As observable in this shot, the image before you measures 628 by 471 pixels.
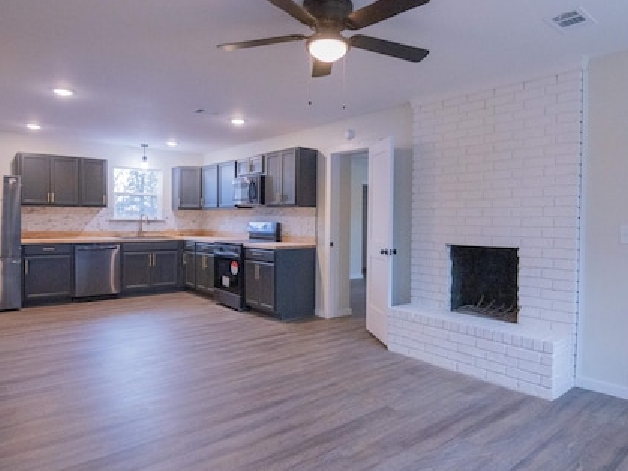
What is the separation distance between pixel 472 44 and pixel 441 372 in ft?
8.15

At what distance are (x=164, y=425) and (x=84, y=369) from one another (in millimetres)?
1342

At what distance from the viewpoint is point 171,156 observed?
8.00m

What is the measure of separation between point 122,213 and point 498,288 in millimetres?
6141

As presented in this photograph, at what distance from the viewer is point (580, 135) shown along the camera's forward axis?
3166 mm

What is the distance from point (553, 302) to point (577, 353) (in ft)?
1.32

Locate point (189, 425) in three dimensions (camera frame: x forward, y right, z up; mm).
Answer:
(2669, -724, -1114)

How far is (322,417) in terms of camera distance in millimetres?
2728

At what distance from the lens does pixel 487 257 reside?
4.06 meters

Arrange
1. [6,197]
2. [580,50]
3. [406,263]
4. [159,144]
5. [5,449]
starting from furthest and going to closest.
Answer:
[159,144]
[6,197]
[406,263]
[580,50]
[5,449]

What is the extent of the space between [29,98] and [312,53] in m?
3.56

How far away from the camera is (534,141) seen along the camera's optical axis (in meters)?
3.42

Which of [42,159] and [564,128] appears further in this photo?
[42,159]

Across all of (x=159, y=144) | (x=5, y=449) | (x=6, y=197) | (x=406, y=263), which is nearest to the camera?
(x=5, y=449)

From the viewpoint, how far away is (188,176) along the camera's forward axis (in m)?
7.77

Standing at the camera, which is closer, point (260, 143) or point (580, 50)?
point (580, 50)

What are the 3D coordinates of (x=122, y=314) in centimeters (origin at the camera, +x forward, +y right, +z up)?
(571, -239, -98)

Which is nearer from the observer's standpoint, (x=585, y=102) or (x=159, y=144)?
(x=585, y=102)

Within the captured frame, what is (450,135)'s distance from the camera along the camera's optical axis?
13.2 feet

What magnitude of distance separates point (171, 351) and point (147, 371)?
50 centimetres

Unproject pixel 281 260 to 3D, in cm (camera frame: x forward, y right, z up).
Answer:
(529, -38, -29)

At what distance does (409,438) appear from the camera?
2.47 m

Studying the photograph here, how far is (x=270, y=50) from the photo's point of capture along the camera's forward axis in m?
3.14
